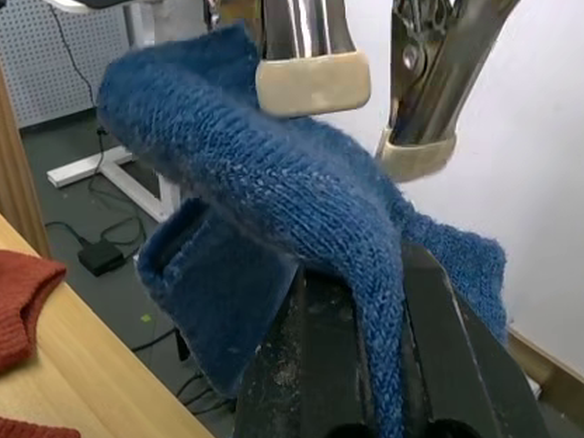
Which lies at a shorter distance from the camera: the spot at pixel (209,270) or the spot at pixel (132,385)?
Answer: the spot at pixel (209,270)
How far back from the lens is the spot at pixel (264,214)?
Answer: 76 millimeters
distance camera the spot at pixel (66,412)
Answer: 292 millimeters
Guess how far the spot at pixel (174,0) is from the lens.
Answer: 1030 millimeters
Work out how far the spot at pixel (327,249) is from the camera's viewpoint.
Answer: 72 millimeters
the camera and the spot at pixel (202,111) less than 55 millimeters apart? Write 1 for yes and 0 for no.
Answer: 0
